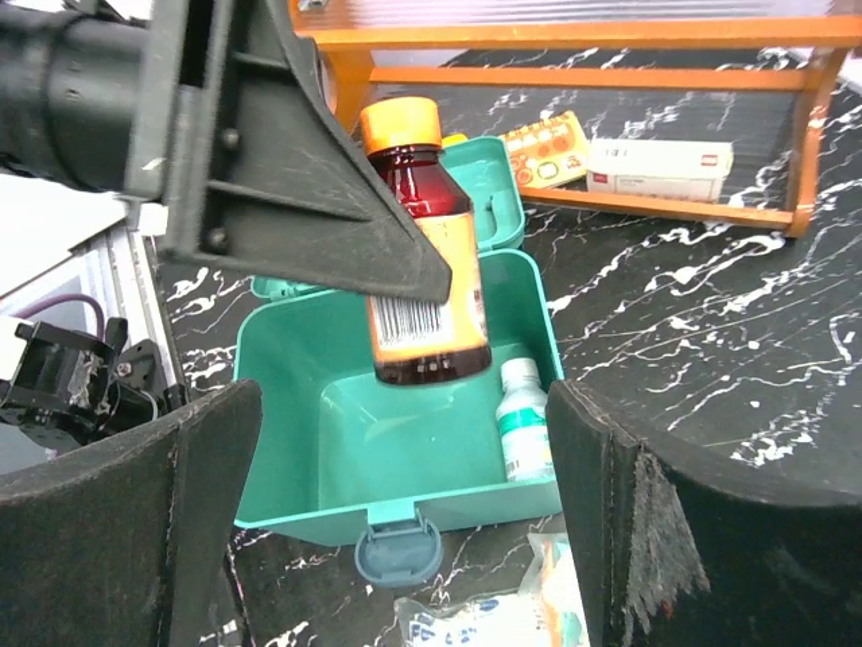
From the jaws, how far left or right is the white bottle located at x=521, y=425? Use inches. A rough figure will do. Right 3 in
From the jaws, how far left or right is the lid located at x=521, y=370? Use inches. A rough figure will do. Right 3 in
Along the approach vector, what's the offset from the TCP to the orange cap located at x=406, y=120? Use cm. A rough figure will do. ~9 cm
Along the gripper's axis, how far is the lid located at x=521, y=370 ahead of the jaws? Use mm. ~148 mm
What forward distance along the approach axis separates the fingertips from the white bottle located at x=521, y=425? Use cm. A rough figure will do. ~10 cm
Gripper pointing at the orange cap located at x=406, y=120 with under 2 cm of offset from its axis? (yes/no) No
